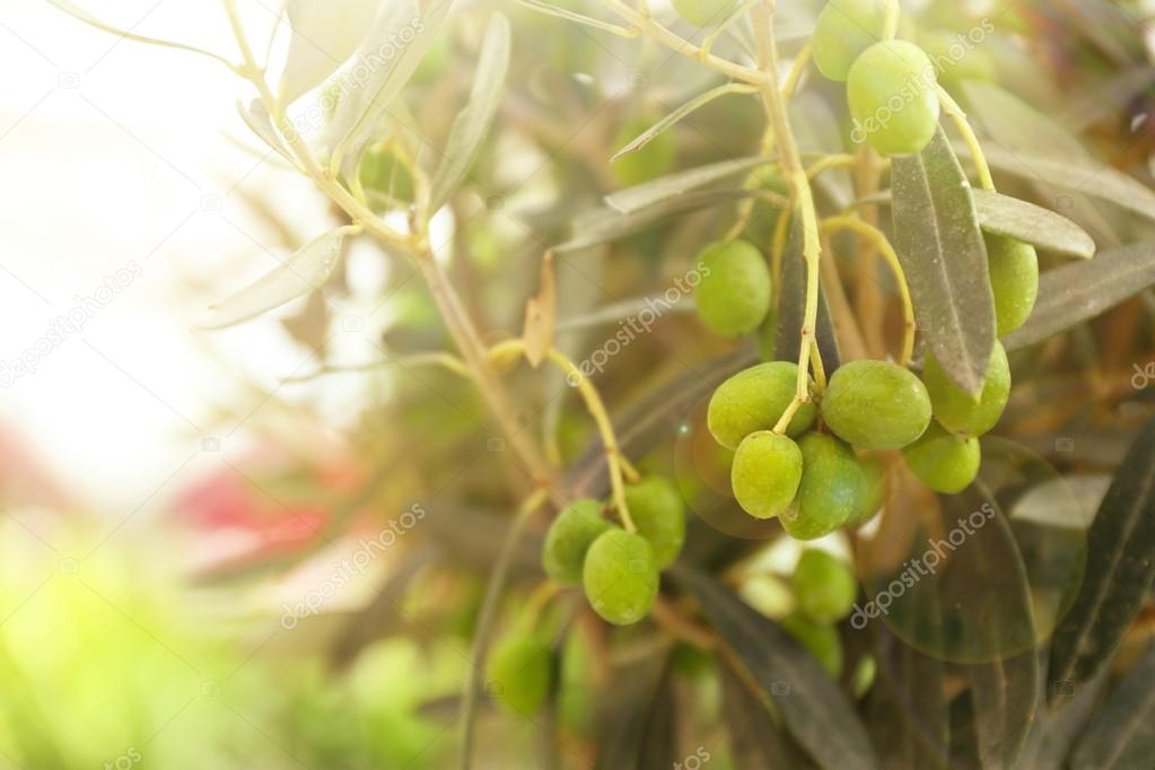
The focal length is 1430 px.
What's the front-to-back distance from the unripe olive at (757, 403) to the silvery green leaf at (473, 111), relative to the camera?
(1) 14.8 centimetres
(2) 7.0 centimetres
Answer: 2
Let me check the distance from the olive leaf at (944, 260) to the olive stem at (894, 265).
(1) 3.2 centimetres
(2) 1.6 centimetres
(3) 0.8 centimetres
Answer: 1
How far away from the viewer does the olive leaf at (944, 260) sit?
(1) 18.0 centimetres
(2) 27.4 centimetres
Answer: 2
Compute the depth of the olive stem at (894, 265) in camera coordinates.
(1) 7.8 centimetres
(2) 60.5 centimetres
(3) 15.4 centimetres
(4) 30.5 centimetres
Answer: 4
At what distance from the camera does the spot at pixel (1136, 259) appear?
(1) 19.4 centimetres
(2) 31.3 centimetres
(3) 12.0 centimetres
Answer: 2
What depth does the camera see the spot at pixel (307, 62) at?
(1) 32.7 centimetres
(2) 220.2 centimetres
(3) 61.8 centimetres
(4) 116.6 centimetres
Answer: 1
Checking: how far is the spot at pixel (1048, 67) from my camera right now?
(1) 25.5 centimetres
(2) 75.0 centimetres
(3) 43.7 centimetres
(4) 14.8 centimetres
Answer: 3
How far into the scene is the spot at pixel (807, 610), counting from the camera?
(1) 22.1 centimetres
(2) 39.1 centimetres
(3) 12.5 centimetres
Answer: 2
